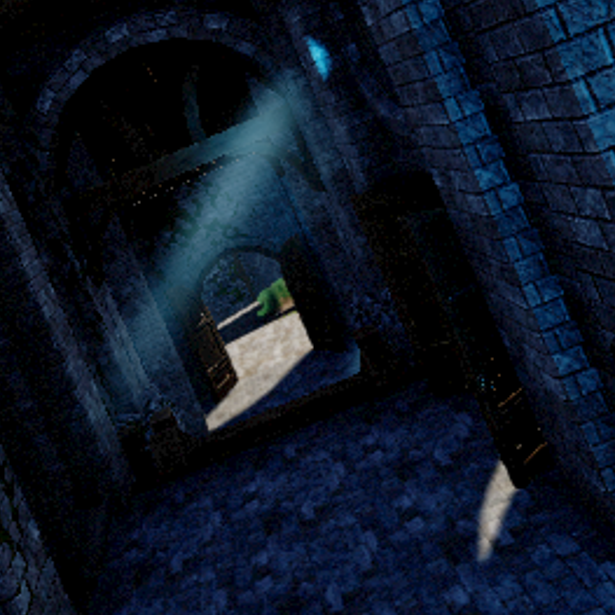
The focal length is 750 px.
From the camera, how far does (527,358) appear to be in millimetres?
6647

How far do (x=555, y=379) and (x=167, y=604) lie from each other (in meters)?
4.29

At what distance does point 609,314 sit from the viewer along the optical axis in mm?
4694

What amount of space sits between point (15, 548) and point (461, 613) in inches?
138

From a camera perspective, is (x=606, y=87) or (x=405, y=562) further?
(x=405, y=562)

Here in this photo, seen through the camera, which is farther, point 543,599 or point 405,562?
point 405,562

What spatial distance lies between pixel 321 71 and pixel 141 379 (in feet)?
23.6

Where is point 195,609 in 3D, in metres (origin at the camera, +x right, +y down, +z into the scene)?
(-1.13, 2.75, 7.62)

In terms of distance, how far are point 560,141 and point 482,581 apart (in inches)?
153

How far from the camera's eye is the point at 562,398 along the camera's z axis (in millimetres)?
6284

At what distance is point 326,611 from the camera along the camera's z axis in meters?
6.98

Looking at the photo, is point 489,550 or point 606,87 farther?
point 489,550

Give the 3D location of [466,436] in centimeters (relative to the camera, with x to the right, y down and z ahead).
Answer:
(159, 125, 885)

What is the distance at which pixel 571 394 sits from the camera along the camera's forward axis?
6229 mm

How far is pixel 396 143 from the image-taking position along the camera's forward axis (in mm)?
8937

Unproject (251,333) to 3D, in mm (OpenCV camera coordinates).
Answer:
(-2190, 735, 27847)

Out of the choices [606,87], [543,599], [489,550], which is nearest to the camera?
[606,87]

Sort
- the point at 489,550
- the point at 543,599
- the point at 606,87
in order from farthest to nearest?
1. the point at 489,550
2. the point at 543,599
3. the point at 606,87

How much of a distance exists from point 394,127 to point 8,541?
5.49 metres

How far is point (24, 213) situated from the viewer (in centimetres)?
1117

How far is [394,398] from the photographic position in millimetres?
10345

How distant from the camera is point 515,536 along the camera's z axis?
707 cm

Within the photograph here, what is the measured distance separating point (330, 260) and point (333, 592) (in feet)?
41.1
